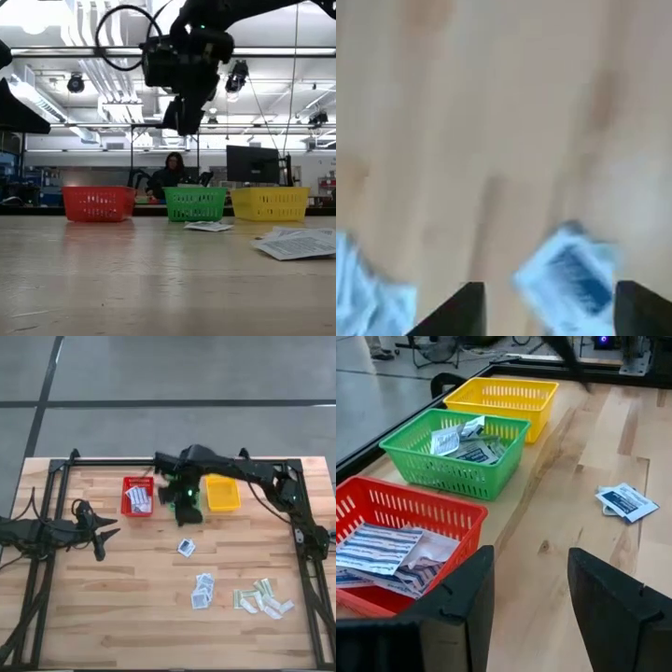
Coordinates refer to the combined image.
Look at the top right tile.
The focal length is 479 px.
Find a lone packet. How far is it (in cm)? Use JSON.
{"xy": [572, 283], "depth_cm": 24.9}
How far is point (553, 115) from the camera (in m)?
0.255
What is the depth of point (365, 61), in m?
0.312
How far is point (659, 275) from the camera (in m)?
0.234
